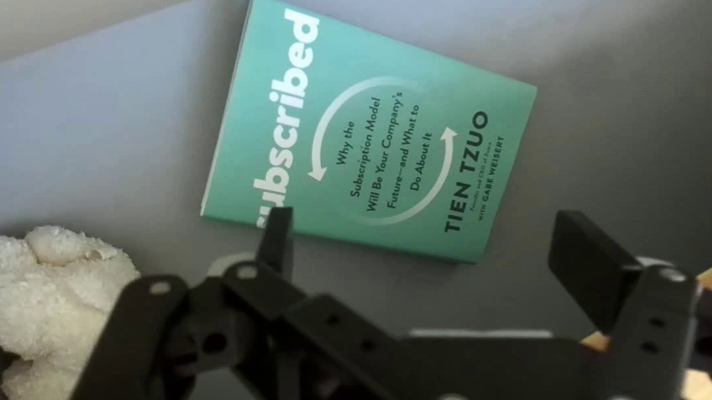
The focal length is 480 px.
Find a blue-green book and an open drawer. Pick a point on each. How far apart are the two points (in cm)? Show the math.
Blue-green book: at (367, 131), depth ≈ 36.5 cm
Open drawer: at (106, 131), depth ≈ 33.2 cm
Difference across the image ≈ 18.3 cm
Depth difference = 36.5 - 33.2 = 3.3 cm
Total distance = √(difference across the image² + depth difference²) = √(18.3² + 3.3²) = 18.6 cm
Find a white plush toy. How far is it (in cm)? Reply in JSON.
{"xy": [54, 301], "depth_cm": 28.2}
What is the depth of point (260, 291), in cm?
10.8
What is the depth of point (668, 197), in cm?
50.6
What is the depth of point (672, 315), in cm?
9.3
